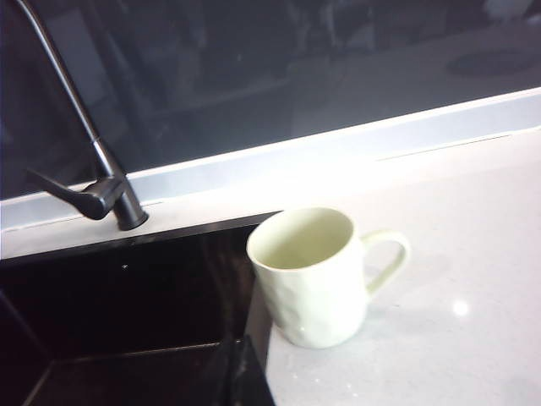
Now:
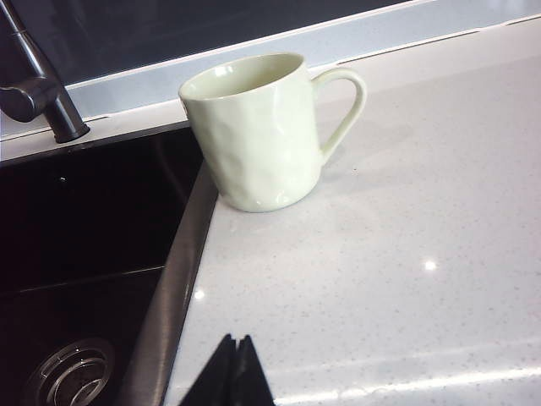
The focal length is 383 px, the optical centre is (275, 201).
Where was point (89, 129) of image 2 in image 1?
[147, 217]
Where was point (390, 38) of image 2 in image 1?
[424, 139]
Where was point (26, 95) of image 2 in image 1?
[98, 197]
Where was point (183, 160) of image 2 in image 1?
[233, 254]
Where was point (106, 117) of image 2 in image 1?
[162, 202]
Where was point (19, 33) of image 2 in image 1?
[95, 142]
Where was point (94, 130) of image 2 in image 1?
[152, 218]
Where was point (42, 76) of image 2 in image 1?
[111, 176]
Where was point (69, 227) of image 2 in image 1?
[128, 306]
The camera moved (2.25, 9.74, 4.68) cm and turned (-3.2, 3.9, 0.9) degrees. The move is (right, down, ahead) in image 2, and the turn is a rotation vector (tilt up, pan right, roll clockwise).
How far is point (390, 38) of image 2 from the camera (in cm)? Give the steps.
Same point in image 1: (424, 139)
Lens distortion: small
Without the rotation = (424, 139) rotated by (3.2, -3.9, -0.9) degrees = (395, 116)
Disparity in y = 116 - 38 = 78 px
Pixels from centre = 116 - 201 = -85 px
Depth = (focal length × move down - pixels from centre × move ahead) / disparity = (383 × 9.74 - (-85) × 4.68) / 78 = (3730.42 - (-397.8)) / 78 = 4128.22 / 78 = 52.9 cm
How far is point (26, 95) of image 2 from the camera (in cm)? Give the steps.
Same point in image 1: (98, 197)
Lens distortion: small
Without the rotation = (98, 197) rotated by (3.2, -3.9, -0.9) degrees = (65, 178)
Disparity in y = 178 - 95 = 83 px
Pixels from centre = 178 - 201 = -23 px
Depth = (focal length × move down - pixels from centre × move ahead) / disparity = (383 × 9.74 - (-23) × 4.68) / 83 = (3730.42 - (-107.64)) / 83 = 3838.06 / 83 = 46.2 cm
